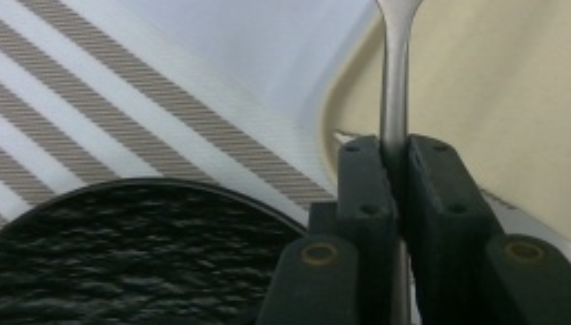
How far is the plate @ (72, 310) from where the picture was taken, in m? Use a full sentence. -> The depth of the plate @ (72, 310) is 0.204 meters.
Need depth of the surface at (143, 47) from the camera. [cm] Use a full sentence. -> The estimated depth of the surface at (143, 47) from the camera is 21.8 centimeters.
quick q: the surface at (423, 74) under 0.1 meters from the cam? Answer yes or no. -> No
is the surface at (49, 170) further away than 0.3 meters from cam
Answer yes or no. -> No
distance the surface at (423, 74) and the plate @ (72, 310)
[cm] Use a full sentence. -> distance from the surface at (423, 74) to the plate @ (72, 310) is roughly 16.6 centimeters
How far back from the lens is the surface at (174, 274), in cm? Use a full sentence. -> Measured from the camera, the surface at (174, 274) is 19.1 centimeters away.
